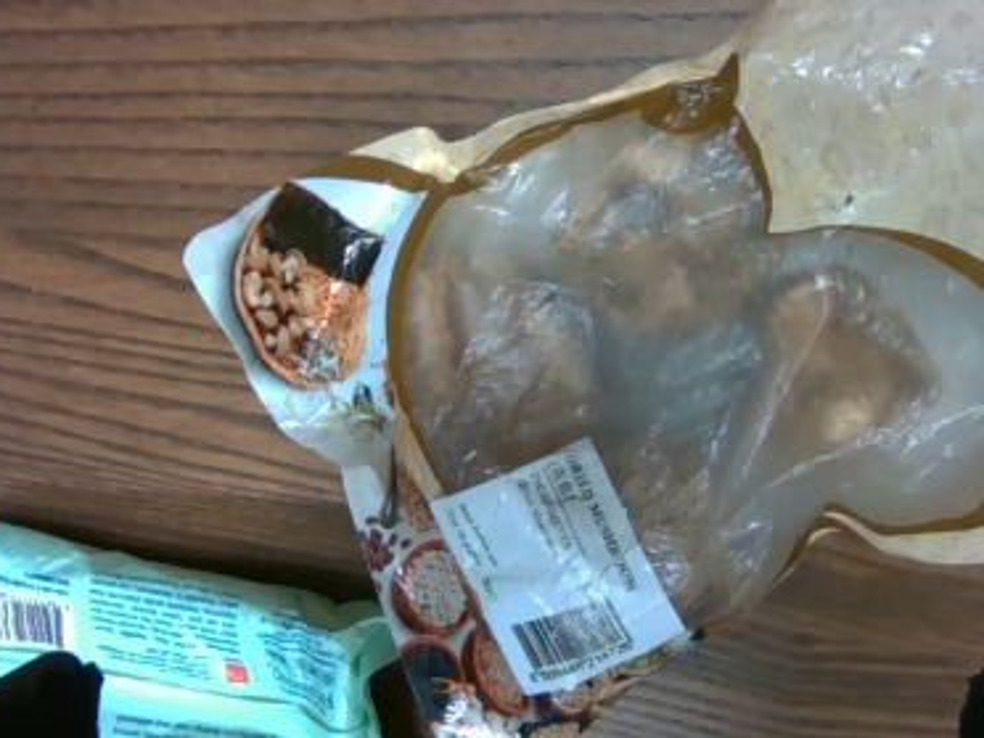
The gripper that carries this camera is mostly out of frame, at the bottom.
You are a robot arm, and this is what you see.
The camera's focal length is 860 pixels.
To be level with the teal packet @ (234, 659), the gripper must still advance 8.8 cm.
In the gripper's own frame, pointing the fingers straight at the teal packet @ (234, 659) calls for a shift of 7.8 cm left and 7.5 cm down.
